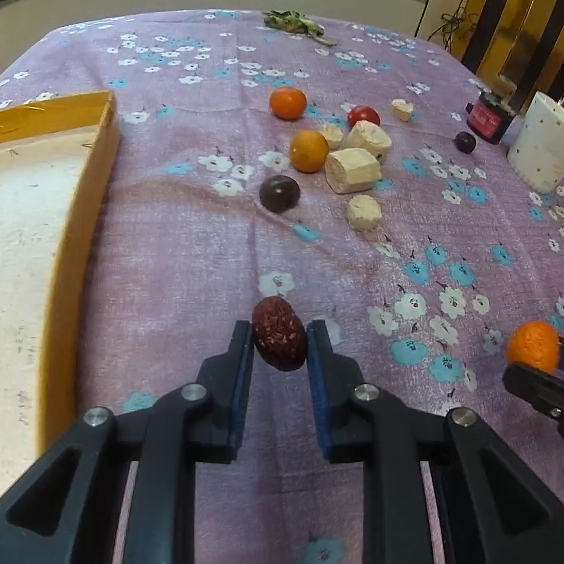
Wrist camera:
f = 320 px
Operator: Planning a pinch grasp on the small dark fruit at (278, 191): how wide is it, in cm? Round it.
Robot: 3 cm
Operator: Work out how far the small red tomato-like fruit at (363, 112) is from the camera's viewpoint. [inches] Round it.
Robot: 11 in
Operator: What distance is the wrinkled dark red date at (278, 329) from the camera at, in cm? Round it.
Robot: 11 cm
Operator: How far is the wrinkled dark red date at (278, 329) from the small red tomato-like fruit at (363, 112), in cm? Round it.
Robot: 24 cm
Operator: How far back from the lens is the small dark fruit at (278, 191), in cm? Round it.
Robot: 21 cm
